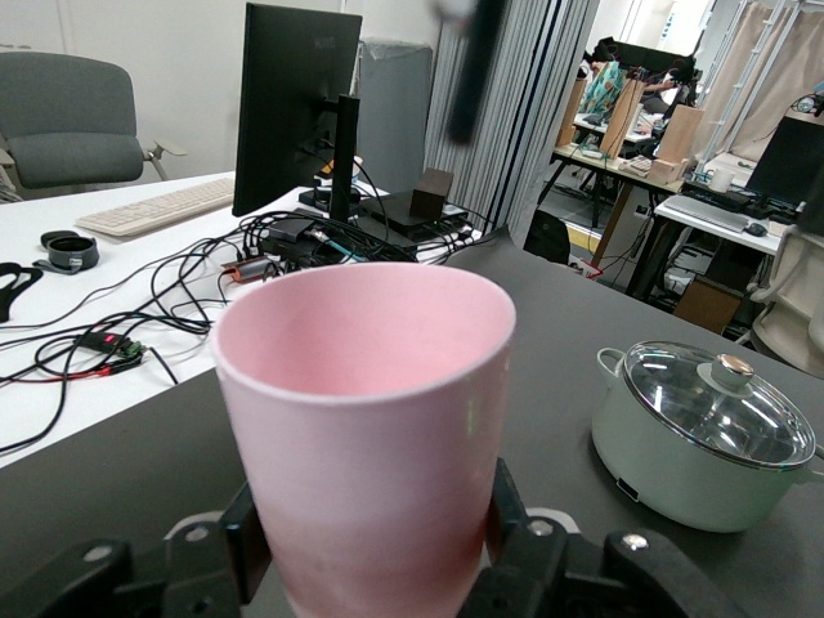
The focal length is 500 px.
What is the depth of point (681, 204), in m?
2.125
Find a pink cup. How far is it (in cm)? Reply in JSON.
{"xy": [365, 372], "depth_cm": 15.4}
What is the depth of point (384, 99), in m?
2.266
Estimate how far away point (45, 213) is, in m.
1.017
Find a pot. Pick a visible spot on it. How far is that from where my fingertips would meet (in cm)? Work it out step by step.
Where the fingertips would meet: pixel (384, 503), depth ≈ 16.4 cm
Pot: pixel (699, 440), depth ≈ 56.1 cm
Ahead = object depth − fingertip depth = 56.1 − 16.4 = 39.7 cm
Right of the fingertips ≈ 33.2 cm
Down from the fingertips ≈ 8.1 cm
Total distance = √(ahead² + right² + down²) = √(39.7² + 33.2² + 8.1²) = 52.4 cm
